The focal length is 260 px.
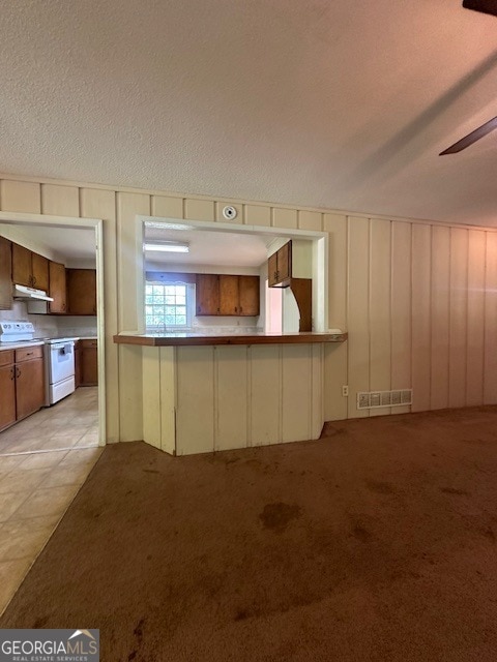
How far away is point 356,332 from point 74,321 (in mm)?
5223

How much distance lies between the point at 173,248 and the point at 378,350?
323cm

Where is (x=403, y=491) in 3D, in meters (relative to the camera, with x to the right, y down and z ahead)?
(1.02, 1.06, 1.70)

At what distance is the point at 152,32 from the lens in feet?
3.64

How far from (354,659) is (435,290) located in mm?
3525

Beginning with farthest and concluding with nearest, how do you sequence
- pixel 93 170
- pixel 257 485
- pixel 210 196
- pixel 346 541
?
pixel 210 196 → pixel 93 170 → pixel 257 485 → pixel 346 541

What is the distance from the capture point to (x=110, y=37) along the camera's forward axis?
44.3 inches

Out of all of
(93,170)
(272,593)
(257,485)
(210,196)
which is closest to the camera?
(272,593)

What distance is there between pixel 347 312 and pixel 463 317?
1.69 meters

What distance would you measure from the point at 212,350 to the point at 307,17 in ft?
6.35

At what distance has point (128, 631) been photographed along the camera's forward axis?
0.92 meters

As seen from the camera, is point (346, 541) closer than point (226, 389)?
Yes

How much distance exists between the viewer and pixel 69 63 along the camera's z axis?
1230 mm

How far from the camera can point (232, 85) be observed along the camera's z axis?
4.45 ft

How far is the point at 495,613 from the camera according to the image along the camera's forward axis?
97 cm

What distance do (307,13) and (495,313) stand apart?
405cm

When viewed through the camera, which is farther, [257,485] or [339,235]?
[339,235]

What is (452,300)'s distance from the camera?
10.9ft

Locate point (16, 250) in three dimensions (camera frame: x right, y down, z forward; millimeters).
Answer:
(-3097, -1069, 3447)

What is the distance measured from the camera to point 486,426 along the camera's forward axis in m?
2.75

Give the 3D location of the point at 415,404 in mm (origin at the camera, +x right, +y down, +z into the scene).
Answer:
(2058, 911, 3186)

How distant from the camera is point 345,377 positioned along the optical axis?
2963mm

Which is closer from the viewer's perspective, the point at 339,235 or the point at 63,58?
the point at 63,58
